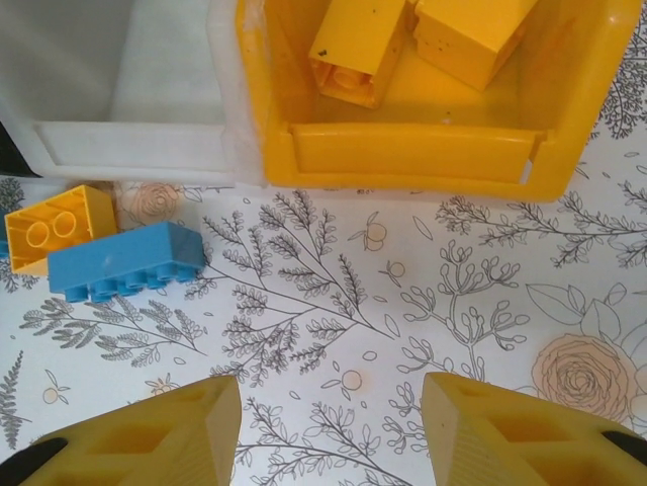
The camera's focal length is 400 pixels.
Need depth of the worktop seen at (404,304) from the camera.
It's roughly 18.2 centimeters from the lens.

Need depth of the yellow brick seen at (55,228) from the camera.
It's roughly 19.7 centimeters from the lens.

Need depth of the spot at pixel (391,399) from the camera.
It's roughly 17.6 centimeters from the lens.

Need depth of the loose blue brick seen at (126,261) from the camera.
It's roughly 17.6 centimeters from the lens.

Need depth of the spot at pixel (507,230) from the camera.
It's roughly 17.9 centimeters from the lens.

Need depth of the spot at pixel (456,45) from the camera.
It's roughly 17.0 centimeters from the lens.

